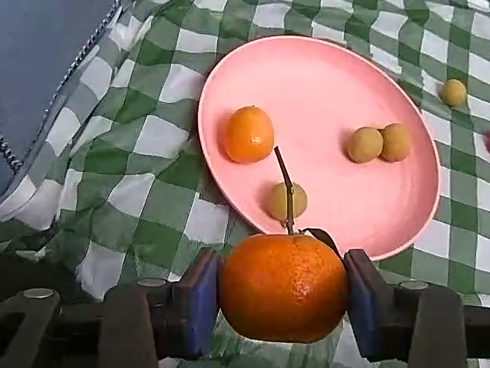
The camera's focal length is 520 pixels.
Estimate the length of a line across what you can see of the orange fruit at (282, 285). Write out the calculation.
Real size ~ 2.9 cm
Edges: (282, 234), (282, 341)
Size in the image = 341 - 234 = 107 px
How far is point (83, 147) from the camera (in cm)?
32.6
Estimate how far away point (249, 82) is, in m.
0.41
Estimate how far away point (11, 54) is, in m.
0.24
